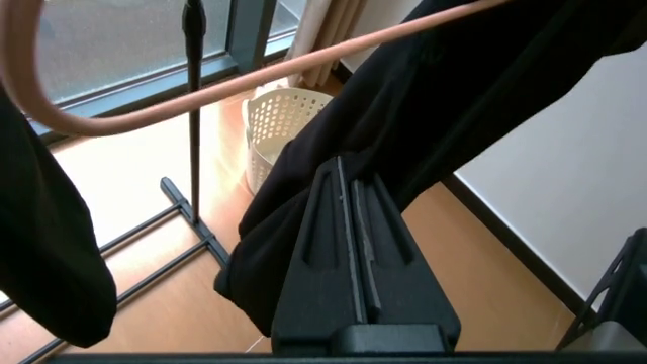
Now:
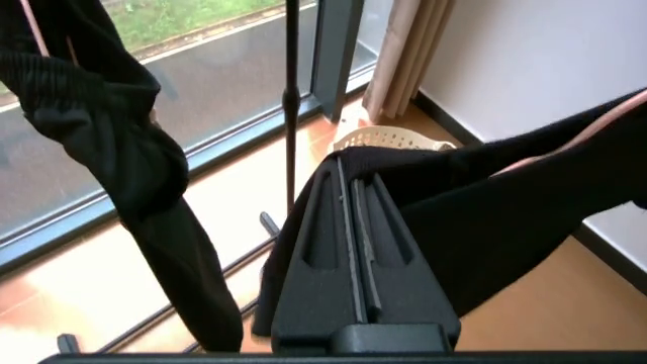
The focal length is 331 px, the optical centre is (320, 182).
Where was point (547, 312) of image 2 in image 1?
[445, 277]
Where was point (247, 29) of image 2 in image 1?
out of view
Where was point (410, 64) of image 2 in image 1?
[333, 29]
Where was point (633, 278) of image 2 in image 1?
[511, 244]
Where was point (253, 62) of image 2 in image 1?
[155, 0]
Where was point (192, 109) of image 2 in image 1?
[72, 48]
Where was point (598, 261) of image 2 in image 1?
[487, 230]
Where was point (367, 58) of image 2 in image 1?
[289, 21]
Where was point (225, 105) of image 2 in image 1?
[119, 50]
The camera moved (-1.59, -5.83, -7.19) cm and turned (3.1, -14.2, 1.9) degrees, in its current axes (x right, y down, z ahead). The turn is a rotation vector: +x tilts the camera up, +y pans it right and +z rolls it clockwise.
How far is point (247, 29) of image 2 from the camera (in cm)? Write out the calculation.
Same point in image 1: out of view, so can't triangulate
Depth by eye ≈ 119.9 cm
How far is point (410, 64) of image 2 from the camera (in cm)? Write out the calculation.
Same point in image 1: (333, 29)
Lens distortion: small
Without the rotation = (333, 29) rotated by (-3.1, 14.2, -1.9) degrees = (411, 43)
Parallax in y = 43 - 64 = -21 px
Pixels from centre = 43 - 182 = -139 px
Depth = (focal length * move down - pixels from centre * move ahead) / parallax = (331 * (-5.83) - (-139) * (-7.19)) / (-21) = (-1929.73 - 999.41) / (-21) = -2929.14 / (-21) = 139.5 cm
